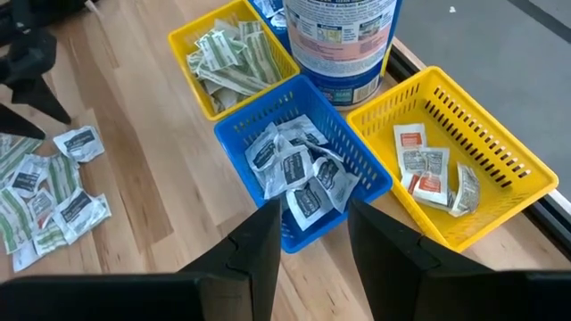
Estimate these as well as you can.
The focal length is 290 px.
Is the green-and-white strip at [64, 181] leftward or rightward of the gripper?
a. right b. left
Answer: b
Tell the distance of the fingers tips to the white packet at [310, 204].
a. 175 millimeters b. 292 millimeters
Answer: a
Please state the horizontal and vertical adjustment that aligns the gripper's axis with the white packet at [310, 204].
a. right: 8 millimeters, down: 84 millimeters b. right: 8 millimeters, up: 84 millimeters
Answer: a
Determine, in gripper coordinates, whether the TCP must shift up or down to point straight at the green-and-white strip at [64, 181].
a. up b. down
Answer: b
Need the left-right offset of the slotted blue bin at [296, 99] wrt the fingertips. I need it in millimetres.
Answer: Left: 4 millimeters.
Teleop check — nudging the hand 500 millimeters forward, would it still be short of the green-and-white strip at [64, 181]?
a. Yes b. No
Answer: b
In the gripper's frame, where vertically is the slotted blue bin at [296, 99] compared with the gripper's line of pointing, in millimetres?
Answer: Up: 5 millimeters.
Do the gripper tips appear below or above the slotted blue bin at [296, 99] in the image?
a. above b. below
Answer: b
